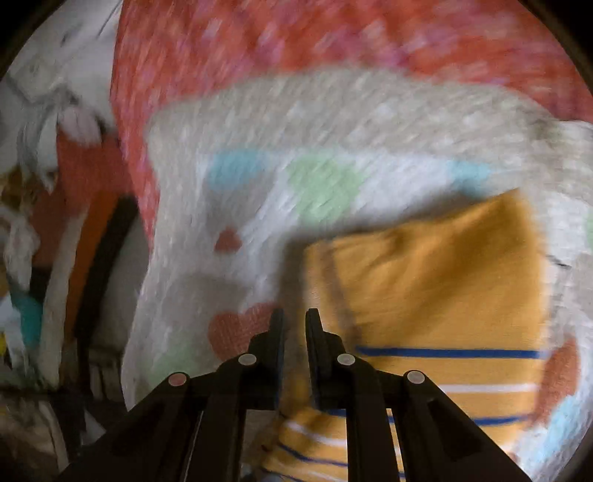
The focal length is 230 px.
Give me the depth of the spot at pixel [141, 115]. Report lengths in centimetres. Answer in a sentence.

Along the camera's viewing axis, the spot at pixel [141, 115] is 26.4 cm out.

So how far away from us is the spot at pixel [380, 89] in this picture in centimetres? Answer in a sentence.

The camera depth at the spot at pixel [380, 89] is 16.7 cm.

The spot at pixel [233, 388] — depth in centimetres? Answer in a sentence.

Relative to the camera, the spot at pixel [233, 388] sits at a depth of 6.4 cm.

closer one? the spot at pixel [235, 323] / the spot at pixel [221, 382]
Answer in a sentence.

The spot at pixel [235, 323] and the spot at pixel [221, 382] differ in depth, and the closer of them is the spot at pixel [221, 382].

